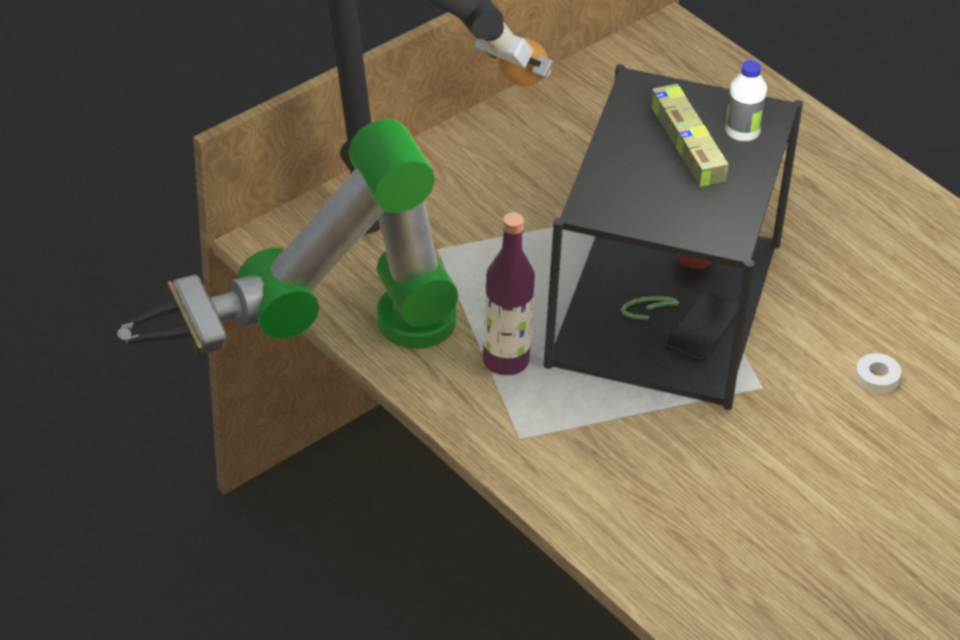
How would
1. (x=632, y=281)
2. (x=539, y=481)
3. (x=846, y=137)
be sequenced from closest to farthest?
1. (x=539, y=481)
2. (x=632, y=281)
3. (x=846, y=137)

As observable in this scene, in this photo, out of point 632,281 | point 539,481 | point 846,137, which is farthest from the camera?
point 846,137

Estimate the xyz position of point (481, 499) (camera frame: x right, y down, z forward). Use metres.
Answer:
(0.003, 0.335, 4.473)

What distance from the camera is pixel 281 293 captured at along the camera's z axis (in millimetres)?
3693

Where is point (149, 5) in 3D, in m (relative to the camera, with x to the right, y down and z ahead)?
(-0.761, -0.725, 5.519)

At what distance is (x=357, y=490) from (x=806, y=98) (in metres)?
1.101

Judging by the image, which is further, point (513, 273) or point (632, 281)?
point (632, 281)

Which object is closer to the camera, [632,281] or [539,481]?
[539,481]

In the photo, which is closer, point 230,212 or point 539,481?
point 539,481

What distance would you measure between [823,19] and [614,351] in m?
1.962

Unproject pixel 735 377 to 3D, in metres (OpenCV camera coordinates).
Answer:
(0.397, 0.089, 3.726)

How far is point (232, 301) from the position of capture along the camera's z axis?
3.706 m

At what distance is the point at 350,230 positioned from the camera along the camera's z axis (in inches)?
144.05

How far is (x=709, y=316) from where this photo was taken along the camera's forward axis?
12.774 ft

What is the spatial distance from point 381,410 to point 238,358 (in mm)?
456

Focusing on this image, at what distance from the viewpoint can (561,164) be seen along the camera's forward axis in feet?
13.748

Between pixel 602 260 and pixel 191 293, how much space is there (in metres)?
0.718

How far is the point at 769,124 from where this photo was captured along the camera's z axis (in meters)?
3.795

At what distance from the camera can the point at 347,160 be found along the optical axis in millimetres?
3962

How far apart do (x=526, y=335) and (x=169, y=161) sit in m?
1.591

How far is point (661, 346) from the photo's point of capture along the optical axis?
3.852 m

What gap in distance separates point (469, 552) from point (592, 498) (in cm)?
78.1

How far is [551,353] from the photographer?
3.804 metres
